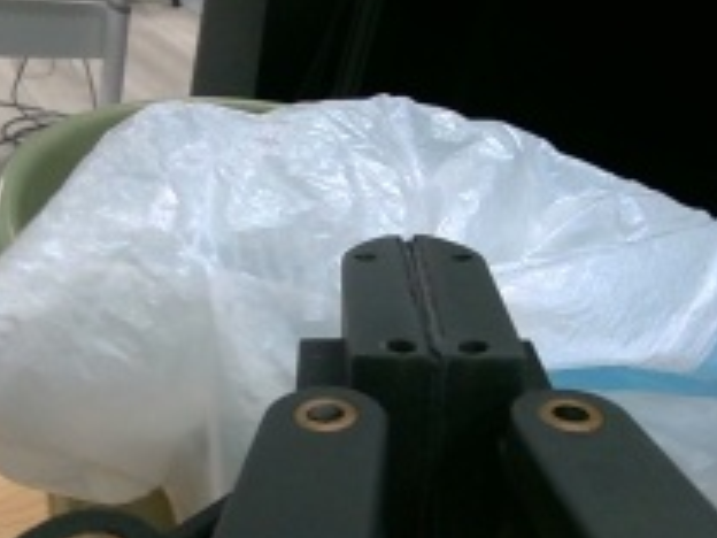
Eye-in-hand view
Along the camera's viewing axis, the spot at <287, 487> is 6.5 centimeters out.
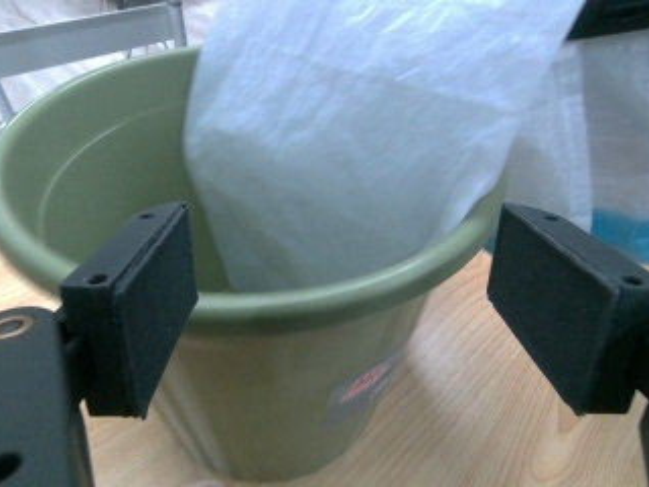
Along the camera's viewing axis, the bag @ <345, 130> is 19.1 centimeters out.
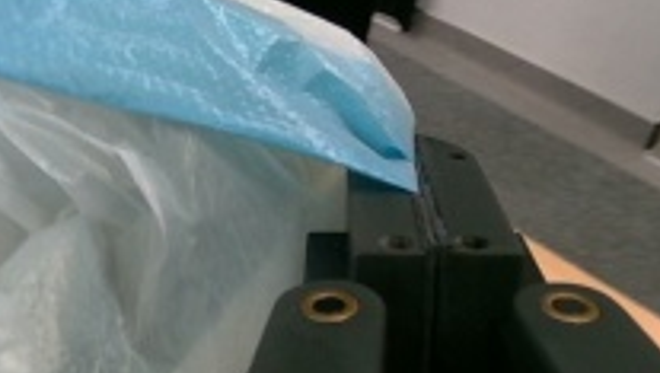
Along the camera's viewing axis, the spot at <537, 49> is 174.7 centimeters out.
